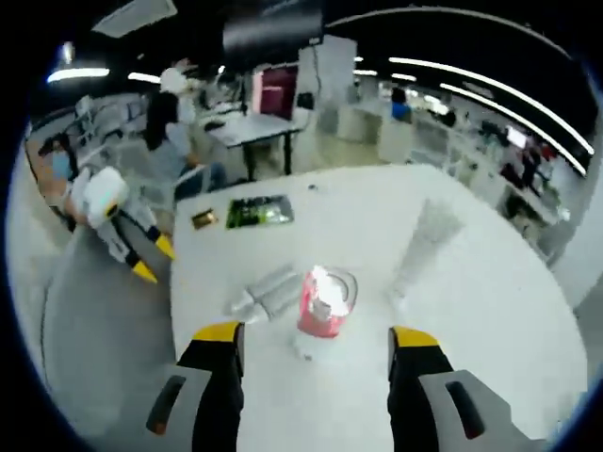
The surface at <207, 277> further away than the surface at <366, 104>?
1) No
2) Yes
1

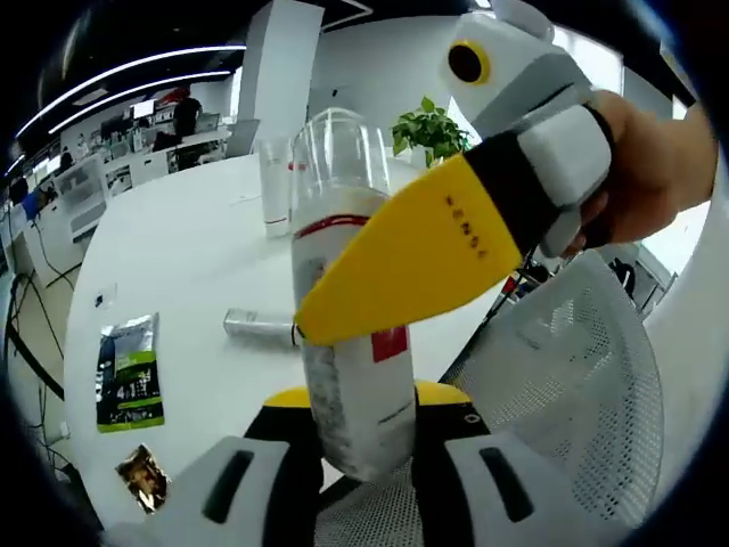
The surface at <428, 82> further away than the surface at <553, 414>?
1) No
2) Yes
2

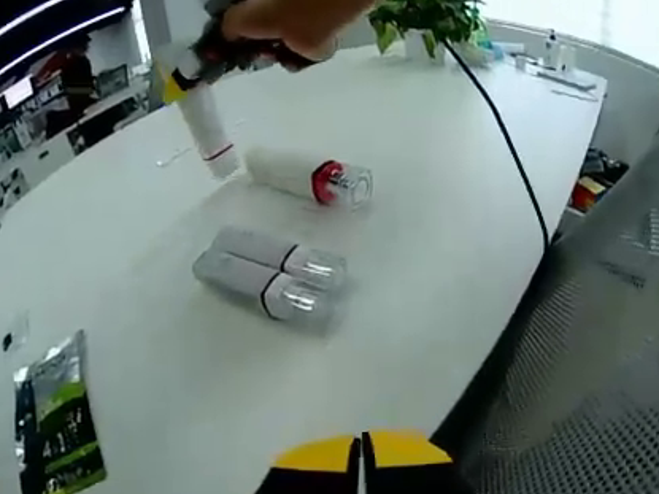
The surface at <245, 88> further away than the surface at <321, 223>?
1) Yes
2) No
1

